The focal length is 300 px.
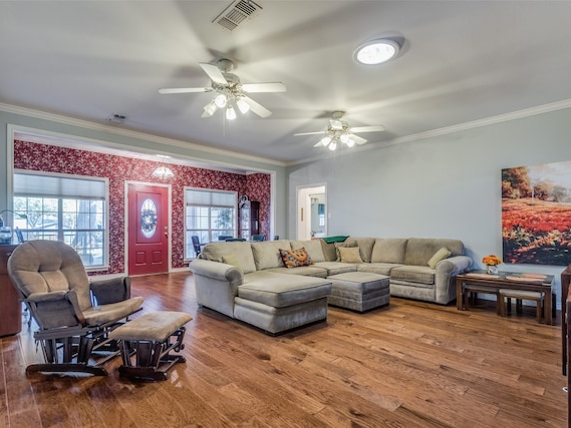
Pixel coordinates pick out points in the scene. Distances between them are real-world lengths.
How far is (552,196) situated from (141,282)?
22.3 feet

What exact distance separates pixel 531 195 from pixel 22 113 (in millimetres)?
6749

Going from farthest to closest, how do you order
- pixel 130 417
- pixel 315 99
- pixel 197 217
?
pixel 197 217 → pixel 315 99 → pixel 130 417

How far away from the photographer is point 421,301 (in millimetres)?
4414

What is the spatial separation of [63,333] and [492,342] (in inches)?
144

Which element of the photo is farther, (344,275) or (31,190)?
(31,190)

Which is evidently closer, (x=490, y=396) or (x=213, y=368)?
(x=490, y=396)

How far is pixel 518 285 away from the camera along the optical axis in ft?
11.7

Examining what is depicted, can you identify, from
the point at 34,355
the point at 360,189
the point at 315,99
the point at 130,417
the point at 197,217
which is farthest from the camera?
the point at 197,217

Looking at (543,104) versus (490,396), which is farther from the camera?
(543,104)

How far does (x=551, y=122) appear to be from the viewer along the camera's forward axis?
4.02 m

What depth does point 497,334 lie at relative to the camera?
3097 mm

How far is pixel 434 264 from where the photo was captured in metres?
4.44

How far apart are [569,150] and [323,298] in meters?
3.63

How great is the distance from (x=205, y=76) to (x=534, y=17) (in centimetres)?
280

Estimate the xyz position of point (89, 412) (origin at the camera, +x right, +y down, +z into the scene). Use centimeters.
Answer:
(-118, 119, 179)

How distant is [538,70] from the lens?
10.1 feet

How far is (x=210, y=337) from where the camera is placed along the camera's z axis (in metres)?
3.00

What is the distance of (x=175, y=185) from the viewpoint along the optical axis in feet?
24.3

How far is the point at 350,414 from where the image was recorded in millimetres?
1796

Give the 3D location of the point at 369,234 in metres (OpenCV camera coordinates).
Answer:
(1.62, 0.39, 5.89)

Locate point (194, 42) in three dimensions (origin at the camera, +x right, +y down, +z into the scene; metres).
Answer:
(-0.76, -1.43, 2.51)

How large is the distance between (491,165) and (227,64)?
3999 mm
